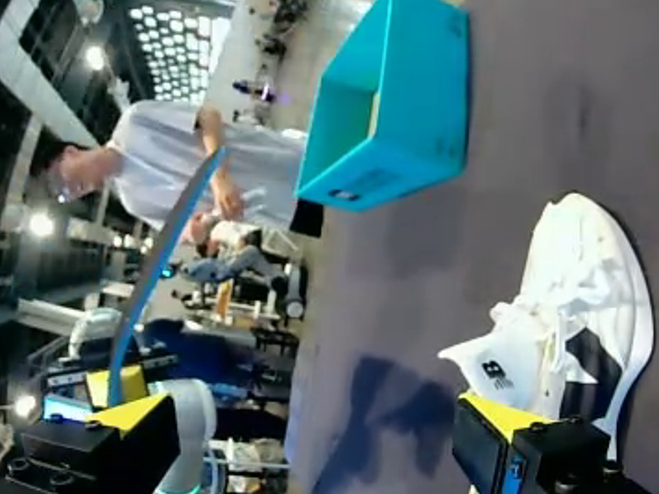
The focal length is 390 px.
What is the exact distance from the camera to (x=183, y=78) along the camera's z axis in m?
6.497

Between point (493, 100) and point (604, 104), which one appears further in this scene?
point (493, 100)

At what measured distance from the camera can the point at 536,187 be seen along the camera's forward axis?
14.45 inches

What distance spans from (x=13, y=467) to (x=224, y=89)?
7.219m

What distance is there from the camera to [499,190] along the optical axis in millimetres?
423

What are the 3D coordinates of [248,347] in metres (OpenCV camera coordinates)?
(-0.662, 0.822, 3.059)

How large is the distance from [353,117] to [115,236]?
6676mm

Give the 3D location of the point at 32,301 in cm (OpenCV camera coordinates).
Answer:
(-489.5, 86.2, 500.2)

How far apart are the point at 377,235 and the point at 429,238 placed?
17.7 centimetres

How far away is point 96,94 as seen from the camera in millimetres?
5802

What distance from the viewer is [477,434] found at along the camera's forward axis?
0.090 metres

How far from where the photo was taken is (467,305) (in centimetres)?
43.8

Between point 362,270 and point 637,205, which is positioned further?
point 362,270

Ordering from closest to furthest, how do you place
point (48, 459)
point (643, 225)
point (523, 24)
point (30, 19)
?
point (48, 459)
point (643, 225)
point (523, 24)
point (30, 19)

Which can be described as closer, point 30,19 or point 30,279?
point 30,19

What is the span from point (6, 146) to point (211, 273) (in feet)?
12.442

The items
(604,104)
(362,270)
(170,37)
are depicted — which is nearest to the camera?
(604,104)

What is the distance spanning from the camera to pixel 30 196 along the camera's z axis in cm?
467.4

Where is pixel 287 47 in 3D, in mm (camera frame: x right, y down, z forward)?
(-721, -3527, 6170)

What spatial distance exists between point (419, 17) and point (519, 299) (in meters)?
0.450

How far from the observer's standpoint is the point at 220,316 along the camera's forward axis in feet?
12.793

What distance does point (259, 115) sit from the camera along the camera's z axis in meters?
6.504

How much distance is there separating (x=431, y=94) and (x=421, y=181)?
0.442 feet
